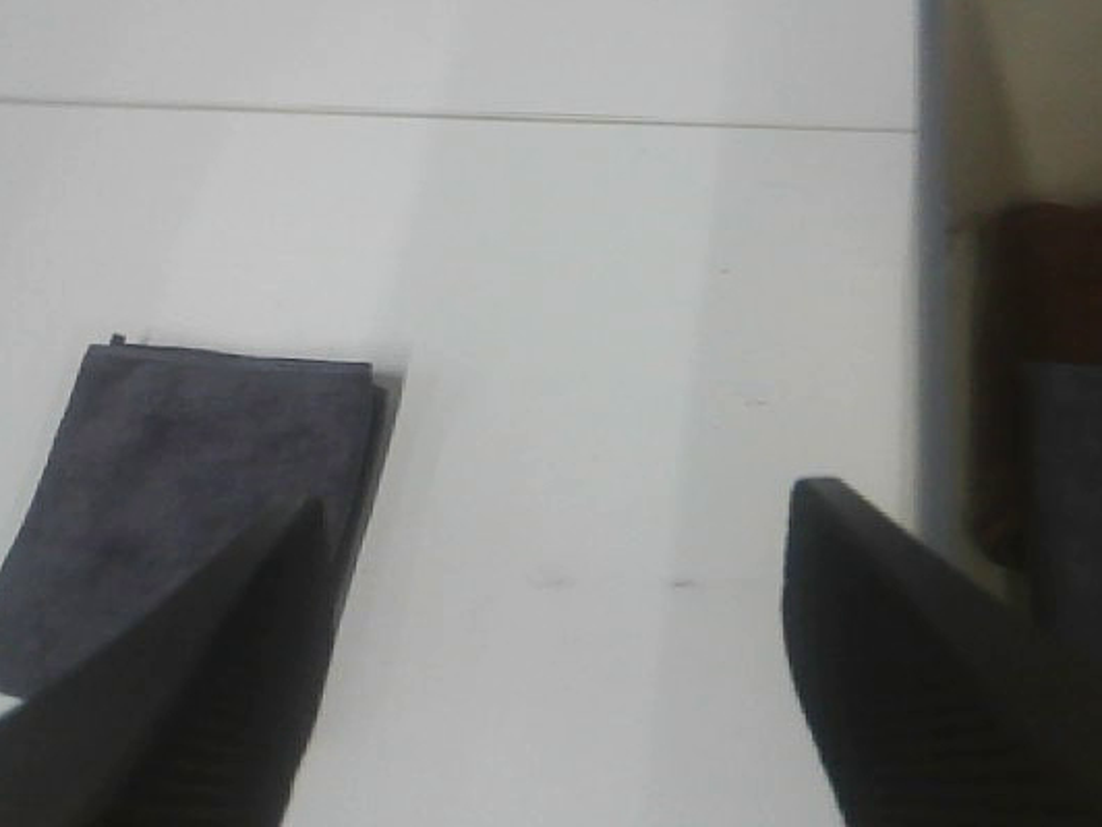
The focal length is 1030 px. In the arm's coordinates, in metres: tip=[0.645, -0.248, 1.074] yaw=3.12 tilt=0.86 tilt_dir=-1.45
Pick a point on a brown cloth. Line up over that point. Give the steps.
Brown cloth: at (1088, 282)
Going straight down, the gripper lands at: (656, 755)
Error right in the image ≈ 0.189 m
Error up in the image ≈ 0.177 m
Image right, in the arm's axes = (cos(yaw), sin(yaw)) = (cos(3.12), sin(3.12)) = (-1.000, 0.022)
Image up, in the arm's axes = (-sin(yaw), cos(yaw)) = (-0.022, -1.000)
Move = error right × image right + error up × image up = 0.189 × (-1.000, 0.022) + 0.177 × (-0.022, -1.000) = (-0.193, -0.173) m
Goal = tip + move = (0.645, -0.248) + (-0.193, -0.173) = (0.452, -0.421) m
Distance to move = √((-0.193)² + (-0.173)²) = 0.259 m
Already lined up (within 0.02 m)? 0.259 ≥ 0.02, so no
